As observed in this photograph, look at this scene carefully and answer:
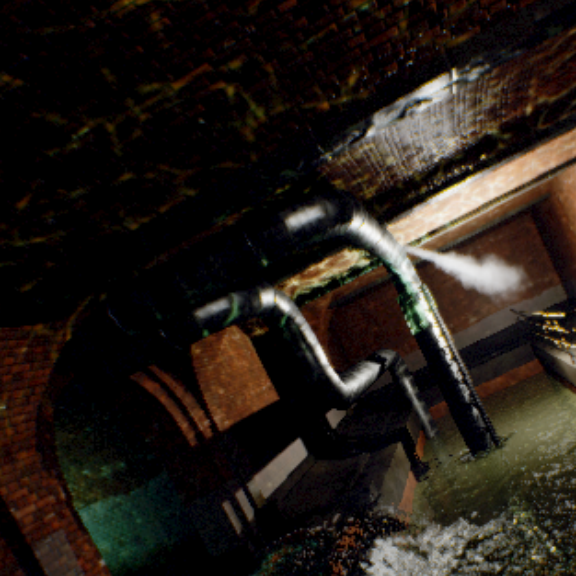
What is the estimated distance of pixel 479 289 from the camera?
23.8 metres

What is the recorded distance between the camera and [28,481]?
6543mm

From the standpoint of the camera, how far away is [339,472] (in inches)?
532

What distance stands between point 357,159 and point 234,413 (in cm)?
652

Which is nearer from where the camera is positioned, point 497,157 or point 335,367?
point 497,157

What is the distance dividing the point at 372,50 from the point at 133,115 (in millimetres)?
1804

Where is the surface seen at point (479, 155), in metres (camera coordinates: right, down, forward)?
(3.10, -2.06, 9.50)

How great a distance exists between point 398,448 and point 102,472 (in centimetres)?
667

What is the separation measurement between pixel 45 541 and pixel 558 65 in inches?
330

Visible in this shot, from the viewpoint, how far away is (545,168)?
45.6 ft

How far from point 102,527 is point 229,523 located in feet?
9.75

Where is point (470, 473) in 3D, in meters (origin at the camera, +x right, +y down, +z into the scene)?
(7.18, 7.30, 21.52)

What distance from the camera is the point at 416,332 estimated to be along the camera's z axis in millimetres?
14536

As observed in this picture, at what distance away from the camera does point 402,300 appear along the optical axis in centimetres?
1467

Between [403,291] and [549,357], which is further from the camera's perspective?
[549,357]

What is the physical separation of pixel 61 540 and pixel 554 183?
16.2m

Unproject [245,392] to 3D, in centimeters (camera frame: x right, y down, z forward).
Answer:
(-89, 244, 1350)

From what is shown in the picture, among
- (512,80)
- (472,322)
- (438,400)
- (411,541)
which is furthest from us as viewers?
(472,322)

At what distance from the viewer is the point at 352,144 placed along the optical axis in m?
5.72

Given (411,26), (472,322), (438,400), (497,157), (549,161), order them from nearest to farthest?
(411,26), (497,157), (549,161), (438,400), (472,322)

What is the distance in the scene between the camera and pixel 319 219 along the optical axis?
24.6 ft

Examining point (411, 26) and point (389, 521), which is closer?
point (411, 26)

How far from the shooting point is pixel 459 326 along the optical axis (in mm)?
24004
